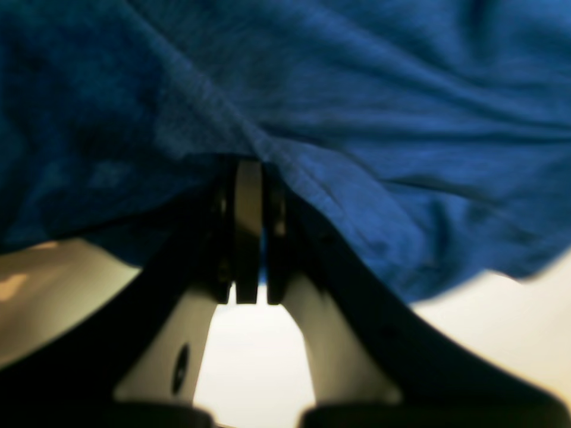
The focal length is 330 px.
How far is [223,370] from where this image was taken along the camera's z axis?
0.199 meters

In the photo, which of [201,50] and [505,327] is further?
[505,327]

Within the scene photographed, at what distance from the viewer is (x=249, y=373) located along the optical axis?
0.684 feet

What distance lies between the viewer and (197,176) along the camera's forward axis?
4.39 inches

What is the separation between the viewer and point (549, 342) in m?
0.311

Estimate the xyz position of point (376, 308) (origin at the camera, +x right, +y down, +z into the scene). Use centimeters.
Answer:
(1.7, 1.8, 6.2)

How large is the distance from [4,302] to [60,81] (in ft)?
0.331

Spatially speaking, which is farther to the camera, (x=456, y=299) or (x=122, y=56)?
(x=456, y=299)

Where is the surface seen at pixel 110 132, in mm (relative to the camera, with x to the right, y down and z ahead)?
(-57, -26, 101)

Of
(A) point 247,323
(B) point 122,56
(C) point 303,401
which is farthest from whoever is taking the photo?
(C) point 303,401

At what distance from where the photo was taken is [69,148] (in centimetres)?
10.0

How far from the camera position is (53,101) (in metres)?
0.094

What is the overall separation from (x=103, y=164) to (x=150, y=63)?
3.6 cm

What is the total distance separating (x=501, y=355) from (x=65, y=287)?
1.111ft

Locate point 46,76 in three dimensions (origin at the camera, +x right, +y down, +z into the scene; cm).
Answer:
(-7.1, -4.1, 9.1)

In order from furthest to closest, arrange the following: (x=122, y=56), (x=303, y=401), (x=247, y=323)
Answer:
(x=303, y=401), (x=247, y=323), (x=122, y=56)

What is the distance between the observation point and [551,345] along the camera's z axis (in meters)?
0.315

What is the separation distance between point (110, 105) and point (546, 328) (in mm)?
361

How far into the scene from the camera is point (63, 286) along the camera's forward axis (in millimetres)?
130

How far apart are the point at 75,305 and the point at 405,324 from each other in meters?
0.139

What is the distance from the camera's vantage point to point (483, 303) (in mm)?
242

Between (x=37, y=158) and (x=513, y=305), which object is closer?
(x=37, y=158)

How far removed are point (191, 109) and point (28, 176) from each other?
57 mm
